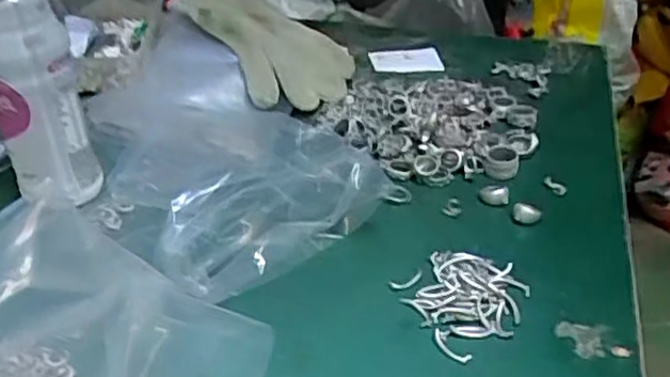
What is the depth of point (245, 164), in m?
0.54
